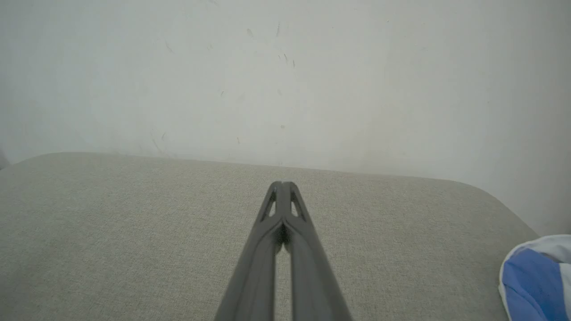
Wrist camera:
Is the spot at (230, 112) nearer to the point the photo was taken from than the spot at (429, 188)? no
Is it the case that the spot at (142, 303) is closer to the camera than the spot at (41, 221)? yes
whats closer to the camera the spot at (241, 207) or the spot at (361, 144) the spot at (241, 207)
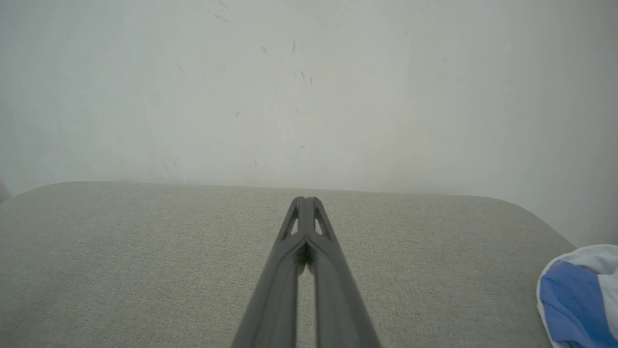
Is the spot at (194, 321) nearer to the point the photo was taken from than the spot at (390, 80)? yes
Is it the case that the spot at (167, 185) is closer to the camera than the spot at (214, 180)? yes
whats closer to the camera the spot at (102, 287) or the spot at (401, 87) the spot at (102, 287)
